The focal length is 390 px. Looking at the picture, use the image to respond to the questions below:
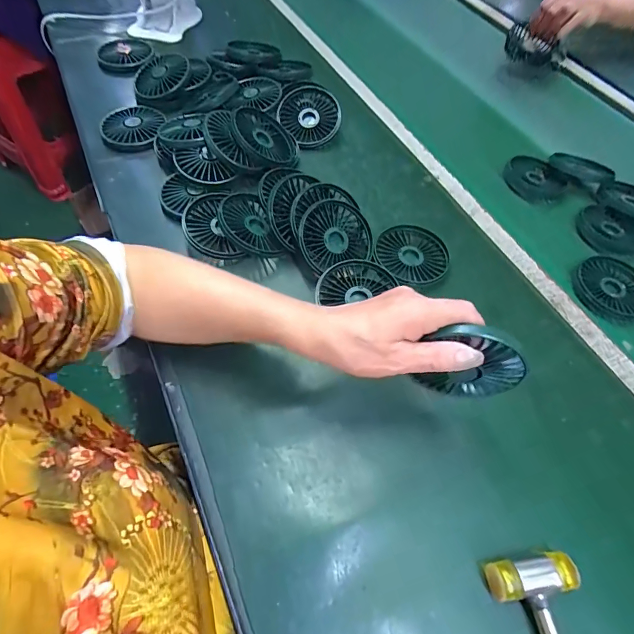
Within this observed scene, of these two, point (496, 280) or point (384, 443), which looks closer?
point (384, 443)

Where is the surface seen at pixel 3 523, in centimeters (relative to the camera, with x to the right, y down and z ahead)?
(-13.3, 8.8, 16.3)

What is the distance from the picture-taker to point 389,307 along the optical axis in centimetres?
26.6

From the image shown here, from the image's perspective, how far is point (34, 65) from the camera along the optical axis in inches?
39.53

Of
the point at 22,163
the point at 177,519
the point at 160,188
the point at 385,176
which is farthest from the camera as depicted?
the point at 22,163

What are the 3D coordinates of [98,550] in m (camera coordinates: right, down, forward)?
(-0.109, 0.116, 0.192)

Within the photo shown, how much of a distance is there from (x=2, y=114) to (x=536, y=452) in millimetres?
1429

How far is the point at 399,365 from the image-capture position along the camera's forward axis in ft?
0.87

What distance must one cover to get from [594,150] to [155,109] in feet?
2.87

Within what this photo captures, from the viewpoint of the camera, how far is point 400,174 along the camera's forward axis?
53.1 centimetres

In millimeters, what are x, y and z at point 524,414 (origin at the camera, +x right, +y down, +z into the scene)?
(193, 90, 359)

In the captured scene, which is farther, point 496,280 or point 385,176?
point 385,176

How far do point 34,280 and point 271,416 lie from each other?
20.7cm

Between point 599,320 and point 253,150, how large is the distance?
1.485 ft

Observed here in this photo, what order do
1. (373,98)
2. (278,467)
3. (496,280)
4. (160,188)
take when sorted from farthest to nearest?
(373,98) > (160,188) > (496,280) > (278,467)

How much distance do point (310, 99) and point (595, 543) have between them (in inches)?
23.80

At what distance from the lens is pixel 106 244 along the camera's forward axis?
1.063 feet

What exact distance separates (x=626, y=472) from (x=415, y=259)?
27.9 centimetres

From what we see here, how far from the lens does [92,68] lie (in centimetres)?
56.8

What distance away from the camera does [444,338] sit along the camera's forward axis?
0.27 m

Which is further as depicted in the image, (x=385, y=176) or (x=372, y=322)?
(x=385, y=176)

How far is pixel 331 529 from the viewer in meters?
0.30

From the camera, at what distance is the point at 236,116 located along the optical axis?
50.1 centimetres
